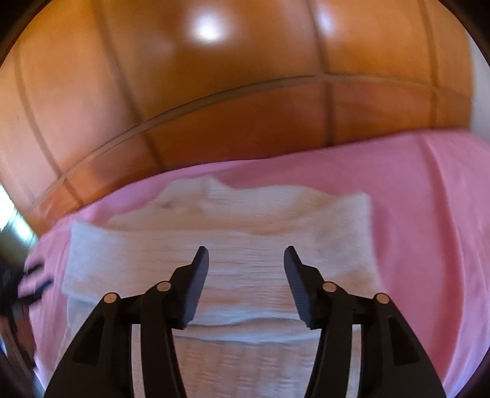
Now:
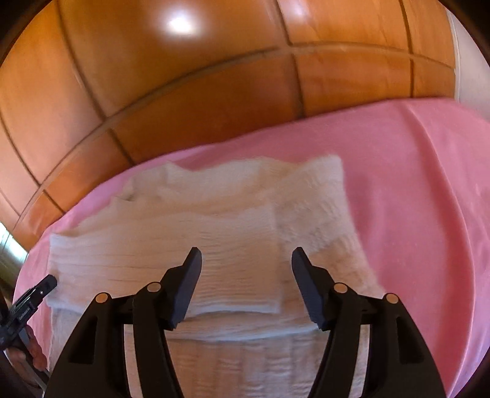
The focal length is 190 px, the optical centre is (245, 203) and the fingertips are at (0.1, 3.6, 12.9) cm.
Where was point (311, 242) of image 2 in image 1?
[340, 266]
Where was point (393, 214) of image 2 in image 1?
[404, 245]
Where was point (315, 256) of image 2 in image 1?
[342, 276]
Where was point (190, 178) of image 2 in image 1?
[231, 196]
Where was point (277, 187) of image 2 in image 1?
[315, 217]
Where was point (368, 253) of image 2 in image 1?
[382, 276]
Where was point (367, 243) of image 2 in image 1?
[382, 267]
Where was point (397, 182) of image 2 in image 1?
[411, 217]
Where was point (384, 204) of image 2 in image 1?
[398, 236]
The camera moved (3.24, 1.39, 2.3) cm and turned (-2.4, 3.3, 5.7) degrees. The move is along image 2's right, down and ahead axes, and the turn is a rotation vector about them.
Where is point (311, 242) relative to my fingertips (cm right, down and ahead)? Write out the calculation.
Match in image 1: (340, 266)
Lens distortion: too large to triangulate
Depth ~ 14.5 cm
Right of the camera ~ 5.4 cm
Down from the camera ~ 3.2 cm
Offset = (right, down, depth) - fingertips = (5.4, 3.2, 14.5) - (0.1, 3.6, 12.9) = (5.3, -0.4, 1.6) cm
Between the fingers? no
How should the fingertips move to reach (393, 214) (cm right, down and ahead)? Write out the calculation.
Match in image 1: (404, 245)
Lens distortion: too large to triangulate
Depth ~ 15.3 cm
Right of the camera ~ 15.4 cm
Down from the camera ~ 1.1 cm
Offset = (right, down, depth) - fingertips = (15.4, 1.1, 15.3) - (0.1, 3.6, 12.9) = (15.3, -2.5, 2.4) cm
Between the fingers? no
